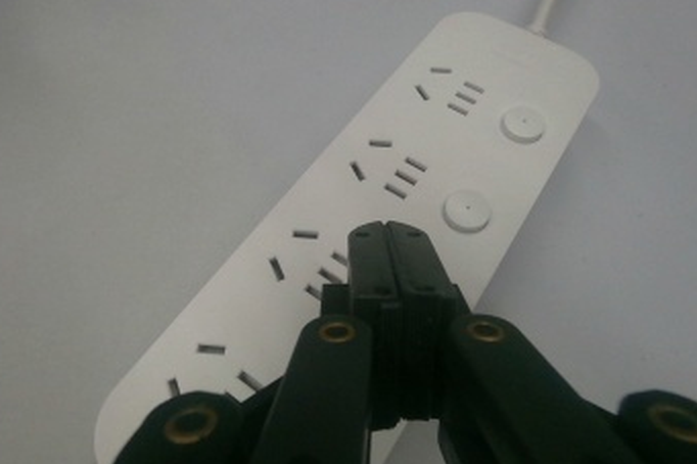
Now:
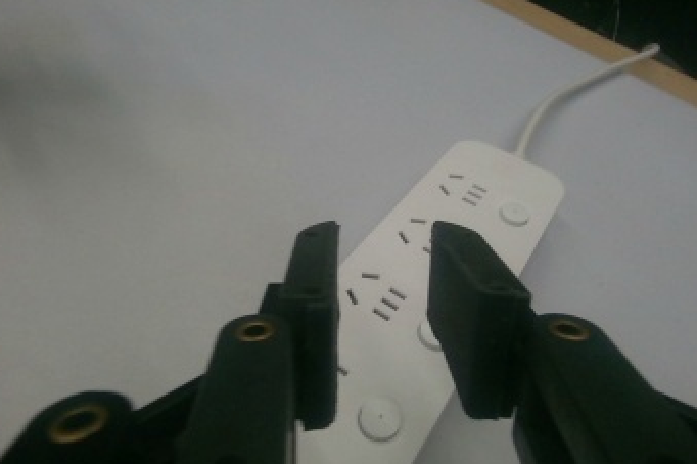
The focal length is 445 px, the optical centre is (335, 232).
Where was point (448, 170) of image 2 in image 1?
[430, 61]
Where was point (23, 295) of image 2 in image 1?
out of view
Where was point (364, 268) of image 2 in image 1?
[297, 223]
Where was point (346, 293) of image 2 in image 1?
[269, 263]
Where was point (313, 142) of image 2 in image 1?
[254, 27]
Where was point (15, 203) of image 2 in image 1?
out of view
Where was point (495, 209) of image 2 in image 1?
[495, 119]
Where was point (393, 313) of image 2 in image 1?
hidden
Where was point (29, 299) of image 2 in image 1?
out of view
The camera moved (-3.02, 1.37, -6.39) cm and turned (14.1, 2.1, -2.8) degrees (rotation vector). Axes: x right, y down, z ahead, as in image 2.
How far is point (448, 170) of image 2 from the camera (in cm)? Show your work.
Match in image 1: (430, 61)
Lens distortion: small
Without the rotation = (430, 61) rotated by (-14.1, -2.1, 2.8) degrees = (413, 183)
Disparity in x = 413 - 448 = -35 px
Pixels from centre = 413 - 335 = 78 px
Depth = (focal length × move right - pixels from centre × move ahead) / disparity = (445 × (-3.02) - 78 × (-6.39)) / (-35) = (-1343.9 - (-498.42)) / (-35) = -845.48 / (-35) = 24.2 cm
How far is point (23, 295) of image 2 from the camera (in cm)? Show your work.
Match in image 1: out of view, so can't triangulate
Depth ≈ 21.1 cm
